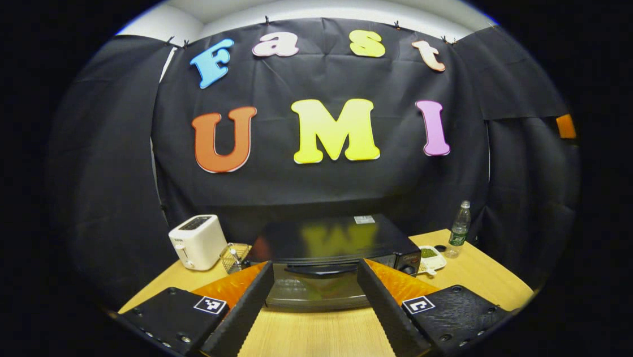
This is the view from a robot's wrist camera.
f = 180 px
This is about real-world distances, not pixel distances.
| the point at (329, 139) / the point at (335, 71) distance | 0.353 metres |
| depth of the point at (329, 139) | 0.641 metres |
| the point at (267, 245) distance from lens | 0.327 metres |
